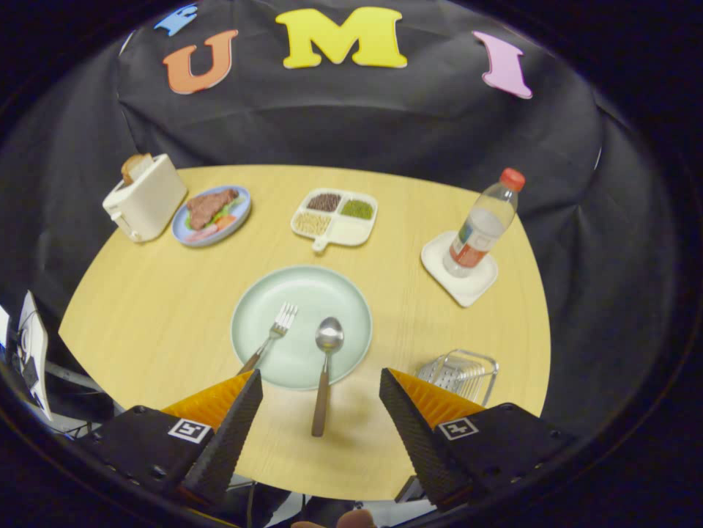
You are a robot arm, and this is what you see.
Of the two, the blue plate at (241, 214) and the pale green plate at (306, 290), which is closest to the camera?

pale green plate

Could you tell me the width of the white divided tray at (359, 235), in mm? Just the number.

162

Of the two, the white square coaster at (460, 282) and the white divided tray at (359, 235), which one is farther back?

white divided tray

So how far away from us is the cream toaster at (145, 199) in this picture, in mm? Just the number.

371

